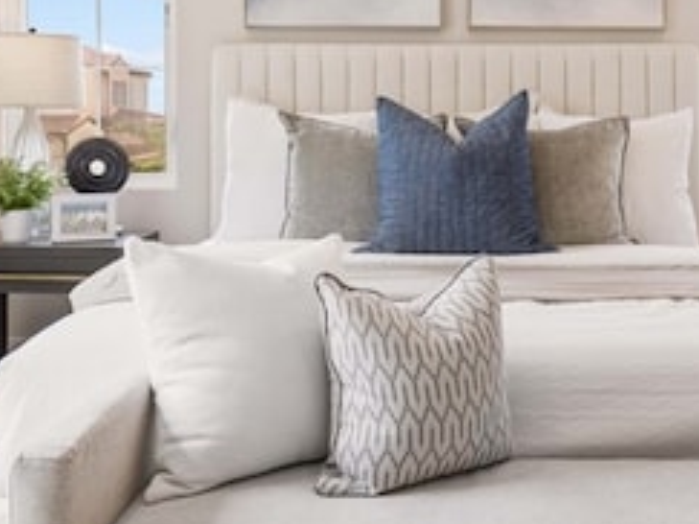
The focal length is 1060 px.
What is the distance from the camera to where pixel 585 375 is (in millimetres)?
2192

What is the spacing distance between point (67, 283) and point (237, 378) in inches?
86.3

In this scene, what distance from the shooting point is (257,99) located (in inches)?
169

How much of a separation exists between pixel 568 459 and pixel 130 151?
290 cm

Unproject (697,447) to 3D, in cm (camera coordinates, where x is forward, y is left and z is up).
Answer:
(218, -71, -38)

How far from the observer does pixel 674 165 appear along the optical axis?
12.2 ft

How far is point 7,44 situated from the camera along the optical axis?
13.2 ft

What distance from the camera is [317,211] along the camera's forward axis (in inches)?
139

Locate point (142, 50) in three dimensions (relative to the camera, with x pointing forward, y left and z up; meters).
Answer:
(4.51, 0.87, 0.90)

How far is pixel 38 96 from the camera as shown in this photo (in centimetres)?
406

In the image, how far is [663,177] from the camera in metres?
3.68

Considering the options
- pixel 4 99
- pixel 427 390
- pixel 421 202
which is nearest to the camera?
pixel 427 390

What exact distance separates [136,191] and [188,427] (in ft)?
8.95

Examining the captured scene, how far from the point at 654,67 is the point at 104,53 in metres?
2.30

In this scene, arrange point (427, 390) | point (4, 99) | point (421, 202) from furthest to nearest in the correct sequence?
1. point (4, 99)
2. point (421, 202)
3. point (427, 390)

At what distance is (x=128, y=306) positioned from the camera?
8.49 feet

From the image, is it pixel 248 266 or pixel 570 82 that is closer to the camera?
pixel 248 266

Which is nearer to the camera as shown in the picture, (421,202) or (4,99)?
(421,202)

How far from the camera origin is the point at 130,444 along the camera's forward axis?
194 cm

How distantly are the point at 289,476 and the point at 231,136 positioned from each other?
220cm

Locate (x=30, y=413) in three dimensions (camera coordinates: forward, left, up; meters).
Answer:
(2.22, 0.62, -0.29)

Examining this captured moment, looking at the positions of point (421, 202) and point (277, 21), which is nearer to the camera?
point (421, 202)

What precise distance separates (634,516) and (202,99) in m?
3.09
